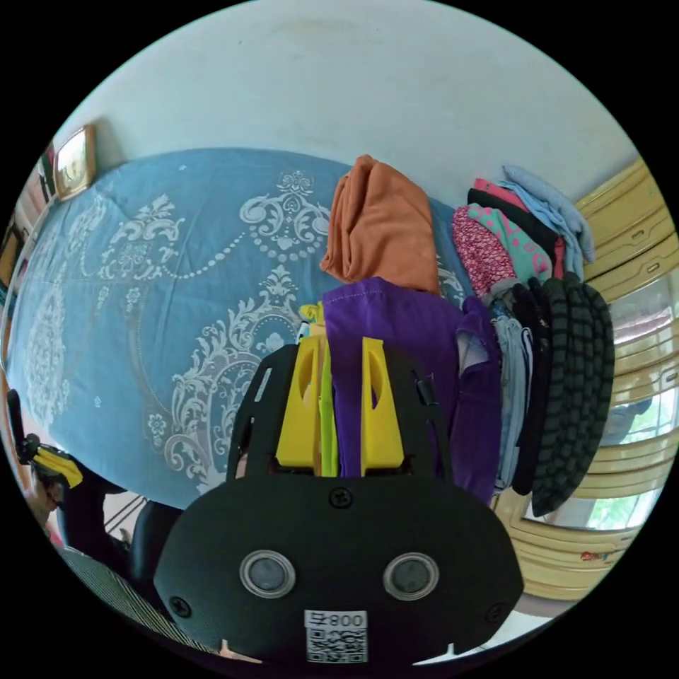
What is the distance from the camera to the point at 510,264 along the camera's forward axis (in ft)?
1.48

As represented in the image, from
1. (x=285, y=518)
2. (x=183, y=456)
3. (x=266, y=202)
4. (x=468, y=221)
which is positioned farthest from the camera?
(x=468, y=221)

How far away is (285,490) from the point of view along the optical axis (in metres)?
0.04

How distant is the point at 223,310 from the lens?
33.2cm

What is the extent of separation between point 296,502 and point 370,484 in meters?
0.02

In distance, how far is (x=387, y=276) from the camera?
39.8 cm

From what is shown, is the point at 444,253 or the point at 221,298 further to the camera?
the point at 444,253

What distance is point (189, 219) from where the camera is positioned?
0.34 m

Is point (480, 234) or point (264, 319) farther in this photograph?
point (480, 234)

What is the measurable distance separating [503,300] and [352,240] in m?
0.51

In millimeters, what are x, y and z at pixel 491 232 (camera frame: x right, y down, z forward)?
(487, -369, 479)

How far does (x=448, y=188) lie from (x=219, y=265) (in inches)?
33.66

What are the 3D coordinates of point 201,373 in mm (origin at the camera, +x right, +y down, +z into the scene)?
(-253, 50, 297)

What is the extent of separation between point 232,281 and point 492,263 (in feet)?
2.33

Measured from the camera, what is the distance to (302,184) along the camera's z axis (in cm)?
45.8

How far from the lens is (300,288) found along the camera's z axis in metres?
0.39

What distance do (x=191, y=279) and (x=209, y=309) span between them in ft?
0.29

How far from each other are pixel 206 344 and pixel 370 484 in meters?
0.37

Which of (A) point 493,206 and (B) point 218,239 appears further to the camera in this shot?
(A) point 493,206

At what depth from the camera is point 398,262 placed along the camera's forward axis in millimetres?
404

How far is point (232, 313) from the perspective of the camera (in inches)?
13.25

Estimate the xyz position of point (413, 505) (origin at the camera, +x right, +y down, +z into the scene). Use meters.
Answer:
(0.019, 0.044, 0.042)

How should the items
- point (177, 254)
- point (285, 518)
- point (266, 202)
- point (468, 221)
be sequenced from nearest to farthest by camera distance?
point (285, 518), point (177, 254), point (266, 202), point (468, 221)
